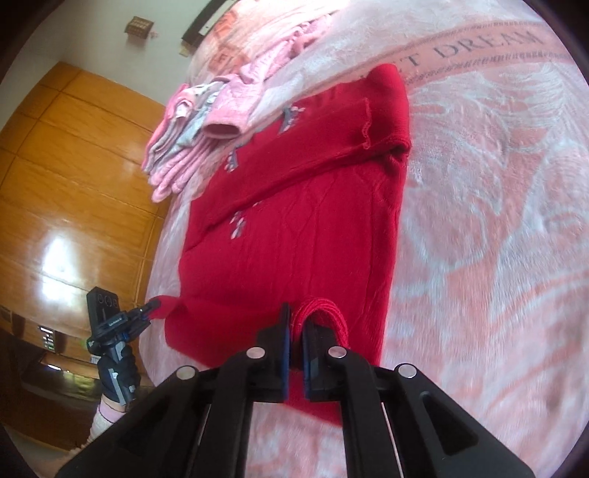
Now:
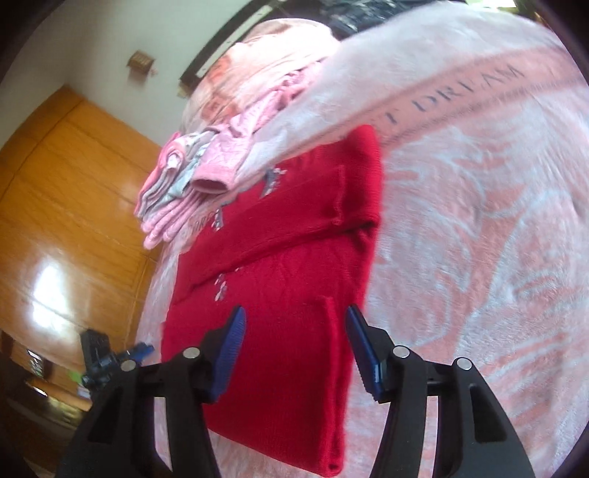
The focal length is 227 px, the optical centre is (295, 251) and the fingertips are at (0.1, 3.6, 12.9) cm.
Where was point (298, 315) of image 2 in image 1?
[325, 242]
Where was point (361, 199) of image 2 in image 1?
[390, 125]
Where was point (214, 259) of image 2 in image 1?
[230, 197]
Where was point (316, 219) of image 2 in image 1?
[342, 146]
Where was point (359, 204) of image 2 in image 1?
[387, 131]
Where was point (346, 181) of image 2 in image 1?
[371, 111]
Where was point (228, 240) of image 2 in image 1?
[244, 177]
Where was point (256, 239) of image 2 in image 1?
[276, 172]
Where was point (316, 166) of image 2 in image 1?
[338, 100]
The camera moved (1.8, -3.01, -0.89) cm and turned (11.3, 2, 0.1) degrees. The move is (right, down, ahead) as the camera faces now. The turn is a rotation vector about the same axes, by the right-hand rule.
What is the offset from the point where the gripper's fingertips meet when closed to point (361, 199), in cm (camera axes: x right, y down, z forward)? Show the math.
Same point in image 1: (390, 125)
Lens distortion: too large to triangulate
Depth: about 20.4 cm
Right of the camera: about 6.3 cm
Down from the camera: about -4.9 cm
From the fingertips = (right, down, depth) - fingertips = (6.3, -4.9, 20.4) - (0.1, 3.6, 12.9) = (6.2, -8.5, 7.5) cm
Would closing now pinch that exact spot? no
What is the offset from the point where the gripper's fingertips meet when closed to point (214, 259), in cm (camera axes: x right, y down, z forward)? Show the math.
Same point in image 1: (230, 197)
Lens distortion: too large to triangulate
Depth: about 36.2 cm
Right of the camera: about -13.4 cm
Down from the camera: about 1.3 cm
From the fingertips = (right, down, depth) - fingertips = (-13.4, 1.3, 36.2) - (0.1, 3.6, 12.9) = (-13.5, -2.3, 23.3) cm
Would closing now pinch that exact spot? no
